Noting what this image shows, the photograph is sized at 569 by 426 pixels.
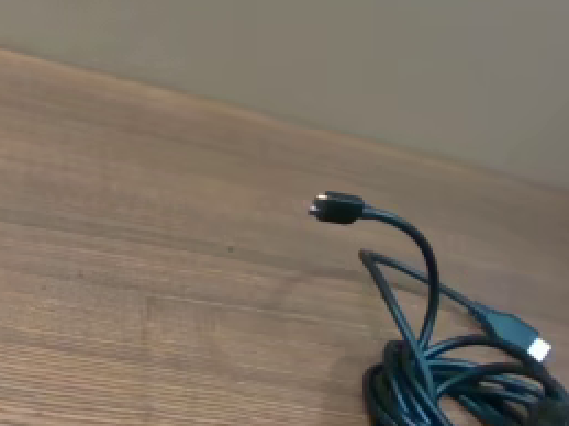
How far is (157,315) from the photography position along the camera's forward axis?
37.7 centimetres

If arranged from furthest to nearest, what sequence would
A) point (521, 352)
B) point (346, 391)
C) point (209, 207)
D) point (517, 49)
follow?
point (517, 49), point (209, 207), point (521, 352), point (346, 391)

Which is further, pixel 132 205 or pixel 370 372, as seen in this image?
pixel 132 205

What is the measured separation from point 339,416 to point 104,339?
124 millimetres

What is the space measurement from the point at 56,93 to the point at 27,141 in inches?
3.42

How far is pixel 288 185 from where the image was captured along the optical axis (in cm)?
56.0

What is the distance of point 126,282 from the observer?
389mm

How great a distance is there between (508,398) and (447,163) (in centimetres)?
34.0

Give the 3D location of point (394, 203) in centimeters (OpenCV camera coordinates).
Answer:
(8.8, -0.9, 60.6)

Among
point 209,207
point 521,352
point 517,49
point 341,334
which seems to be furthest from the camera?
point 517,49

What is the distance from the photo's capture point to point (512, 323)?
1.627ft

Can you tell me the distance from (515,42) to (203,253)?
1.283 ft

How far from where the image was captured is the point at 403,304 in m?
0.481

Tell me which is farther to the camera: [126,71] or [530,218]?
[530,218]

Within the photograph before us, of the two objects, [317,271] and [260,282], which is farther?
[317,271]

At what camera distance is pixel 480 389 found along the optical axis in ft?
1.369

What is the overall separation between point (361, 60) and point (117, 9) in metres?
0.222

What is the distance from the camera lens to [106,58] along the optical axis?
598 mm

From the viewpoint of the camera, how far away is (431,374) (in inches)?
16.11

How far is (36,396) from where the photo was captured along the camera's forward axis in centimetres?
30.2

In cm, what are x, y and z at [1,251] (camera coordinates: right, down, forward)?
(-15.3, 2.1, 36.8)

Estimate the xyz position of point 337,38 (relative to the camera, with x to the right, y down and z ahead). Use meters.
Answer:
(0.044, -0.154, 0.634)

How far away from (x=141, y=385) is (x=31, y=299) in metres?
0.072
